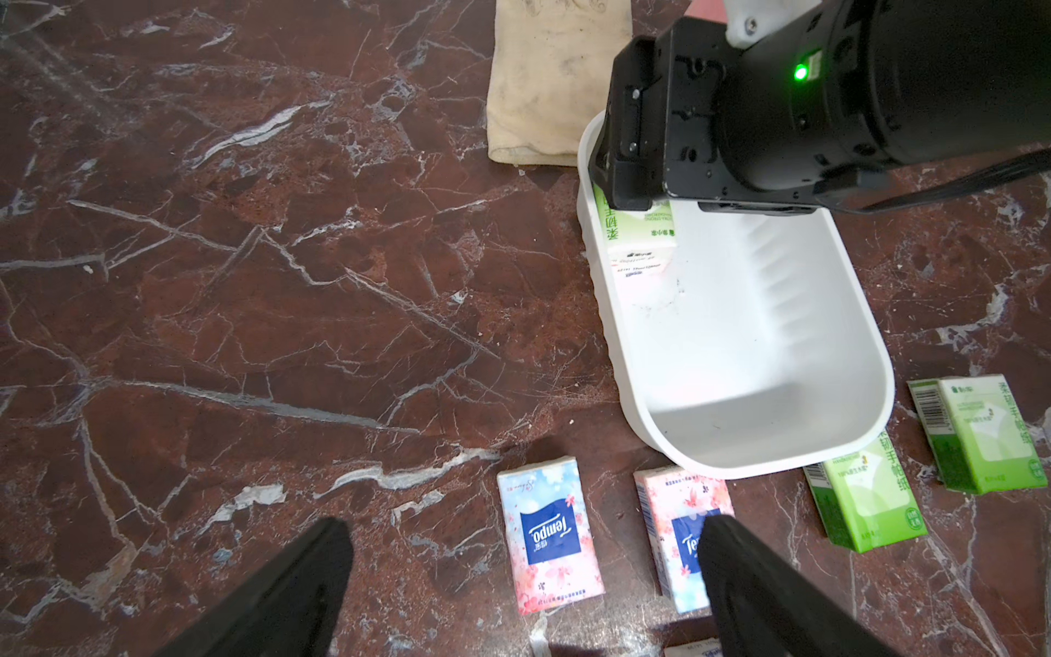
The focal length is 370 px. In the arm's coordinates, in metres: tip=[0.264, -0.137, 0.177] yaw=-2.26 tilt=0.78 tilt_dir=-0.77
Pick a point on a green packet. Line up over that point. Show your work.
Green packet: pixel (859, 484)
Spot straight below the gripper: (506, 488)
Offset right in the picture ≈ 0.231 m
Offset up in the picture ≈ 0.000 m
Picture right, in the arm's axes = (cos(yaw), sin(yaw)) = (cos(-2.26), sin(-2.26)) = (-0.636, -0.772)
Picture up, in the arm's axes = (-sin(yaw), cos(yaw)) = (0.772, -0.636)
Move = offset right × picture right + offset up × picture up = 0.231 × (-0.636, -0.772) + 0.000 × (0.772, -0.636) = (-0.147, -0.178) m
Goal = tip + move = (0.264, -0.137) + (-0.147, -0.178) = (0.117, -0.315) m
Length of the move = √((-0.147)² + (-0.178)²) = 0.231 m
Lined up before moving (within 0.02 m)? 0.231 ≥ 0.02, so no
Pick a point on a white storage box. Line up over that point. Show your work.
White storage box: pixel (750, 357)
Spot straight below the gripper: (506, 488)
Offset right in the picture ≈ 0.190 m
Offset up in the picture ≈ 0.085 m
Picture right, in the arm's axes = (cos(yaw), sin(yaw)) = (cos(-2.26), sin(-2.26)) = (-0.636, -0.772)
Picture up, in the arm's axes = (-sin(yaw), cos(yaw)) = (0.772, -0.636)
Move = offset right × picture right + offset up × picture up = 0.190 × (-0.636, -0.772) + 0.085 × (0.772, -0.636) = (-0.055, -0.201) m
Goal = tip + move = (0.264, -0.137) + (-0.055, -0.201) = (0.209, -0.338) m
Length of the move = √((-0.055)² + (-0.201)²) = 0.208 m
Lined up before moving (within 0.02 m)? 0.208 ≥ 0.02, so no
